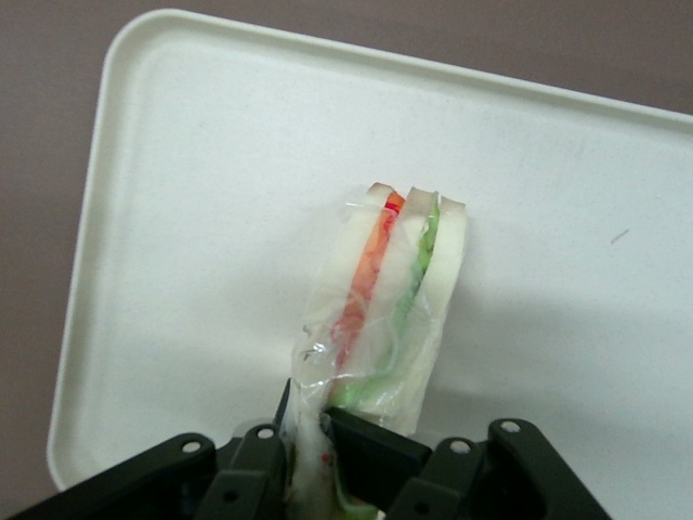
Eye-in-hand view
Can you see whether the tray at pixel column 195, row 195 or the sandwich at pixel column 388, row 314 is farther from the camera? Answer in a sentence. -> Between the tray at pixel column 195, row 195 and the sandwich at pixel column 388, row 314, the object deeper in the scene is the tray.
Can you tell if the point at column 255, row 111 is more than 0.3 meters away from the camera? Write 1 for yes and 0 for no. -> 0
